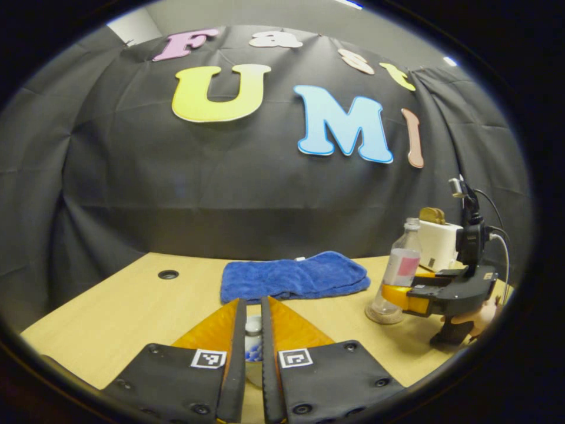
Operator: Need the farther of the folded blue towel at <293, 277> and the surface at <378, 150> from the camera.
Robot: the surface at <378, 150>
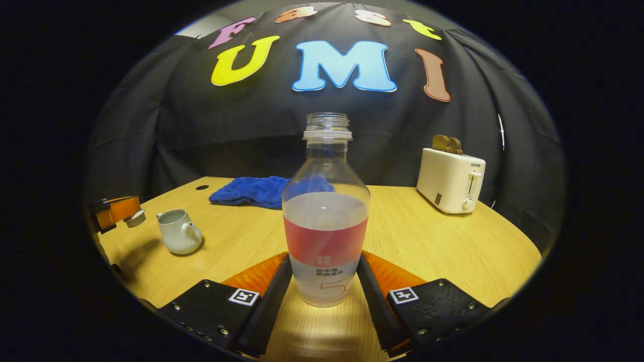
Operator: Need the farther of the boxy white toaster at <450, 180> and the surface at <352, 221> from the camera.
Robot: the boxy white toaster at <450, 180>
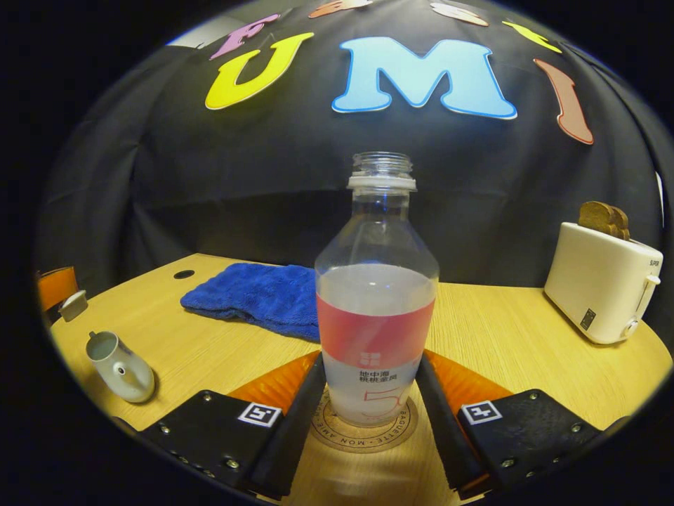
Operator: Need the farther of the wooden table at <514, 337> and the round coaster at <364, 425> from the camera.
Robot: the wooden table
